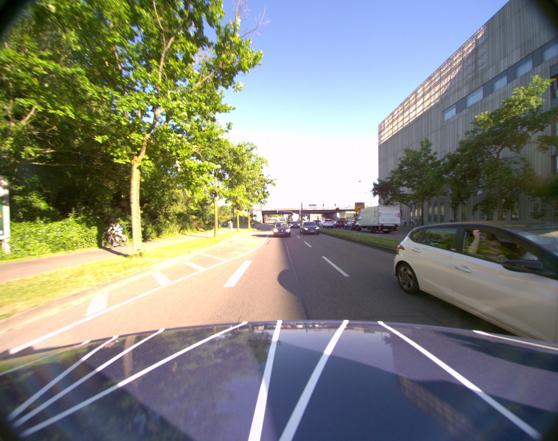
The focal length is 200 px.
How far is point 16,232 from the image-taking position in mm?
9232

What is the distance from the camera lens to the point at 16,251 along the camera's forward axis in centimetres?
899

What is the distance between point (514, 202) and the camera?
19.4 metres

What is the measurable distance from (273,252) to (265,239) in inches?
288

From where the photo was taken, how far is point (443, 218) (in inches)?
1279

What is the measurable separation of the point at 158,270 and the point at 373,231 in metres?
20.5

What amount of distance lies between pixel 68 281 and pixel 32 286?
674 mm

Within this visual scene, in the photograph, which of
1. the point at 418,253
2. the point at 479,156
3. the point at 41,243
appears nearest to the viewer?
the point at 418,253

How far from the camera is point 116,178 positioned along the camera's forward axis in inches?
531

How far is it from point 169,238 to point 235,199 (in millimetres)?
7521

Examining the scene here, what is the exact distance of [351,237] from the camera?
14215mm

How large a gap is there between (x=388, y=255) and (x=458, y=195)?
22.9 metres

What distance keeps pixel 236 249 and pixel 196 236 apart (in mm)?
11084

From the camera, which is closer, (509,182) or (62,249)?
(62,249)

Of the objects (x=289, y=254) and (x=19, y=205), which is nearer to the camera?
(x=289, y=254)

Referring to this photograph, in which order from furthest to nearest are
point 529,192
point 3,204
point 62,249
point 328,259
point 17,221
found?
point 529,192
point 17,221
point 62,249
point 3,204
point 328,259

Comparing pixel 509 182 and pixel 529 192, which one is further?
pixel 529 192

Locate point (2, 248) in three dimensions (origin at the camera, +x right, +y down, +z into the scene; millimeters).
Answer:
(-12658, 1176, 8939)

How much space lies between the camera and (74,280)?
5680 millimetres

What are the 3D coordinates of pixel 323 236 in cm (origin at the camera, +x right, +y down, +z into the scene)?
(421, 131, 1890)

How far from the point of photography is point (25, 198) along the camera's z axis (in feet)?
36.6

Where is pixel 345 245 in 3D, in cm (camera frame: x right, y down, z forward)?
(410, 143, 1222)

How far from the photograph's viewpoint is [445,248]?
3233mm
